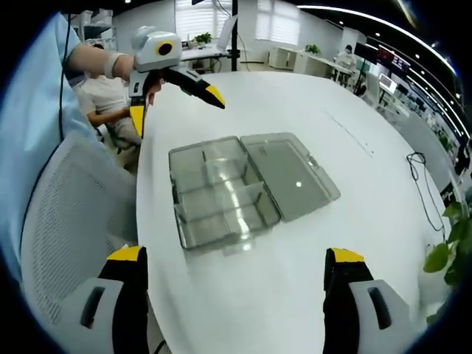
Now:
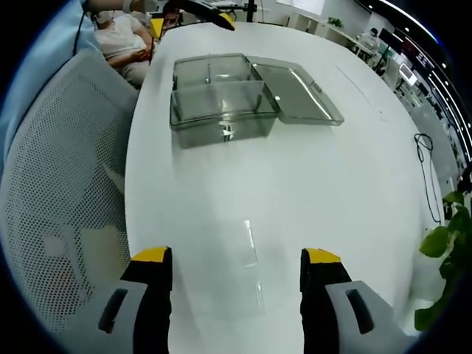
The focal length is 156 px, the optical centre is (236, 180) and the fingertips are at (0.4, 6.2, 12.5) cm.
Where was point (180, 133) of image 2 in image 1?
[191, 251]
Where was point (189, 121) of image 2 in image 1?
[199, 245]
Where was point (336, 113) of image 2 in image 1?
[334, 189]
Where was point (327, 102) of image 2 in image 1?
[324, 177]
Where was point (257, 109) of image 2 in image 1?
[258, 203]
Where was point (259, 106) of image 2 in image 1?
[259, 200]
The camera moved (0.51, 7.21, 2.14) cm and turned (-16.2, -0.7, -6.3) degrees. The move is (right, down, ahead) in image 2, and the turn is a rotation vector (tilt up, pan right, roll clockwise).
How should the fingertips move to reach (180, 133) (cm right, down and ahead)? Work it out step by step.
Same point in image 1: (191, 251)
Lens distortion: too large to triangulate
Depth ≈ 14.4 cm
Right of the camera ≈ -5.6 cm
Down from the camera ≈ -4.7 cm
From the fingertips = (right, down, depth) - fingertips = (-5.6, -4.7, 14.4) - (0.4, 6.2, 12.5) = (-6.0, -10.9, 1.9) cm
Between the fingers? no
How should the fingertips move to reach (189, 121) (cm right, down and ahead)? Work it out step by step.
Same point in image 1: (199, 245)
Lens distortion: too large to triangulate
Depth ≈ 13.4 cm
Right of the camera ≈ -4.4 cm
Down from the camera ≈ -5.5 cm
From the fingertips = (right, down, depth) - fingertips = (-4.4, -5.5, 13.4) - (0.4, 6.2, 12.5) = (-4.8, -11.7, 0.9) cm
Between the fingers? no
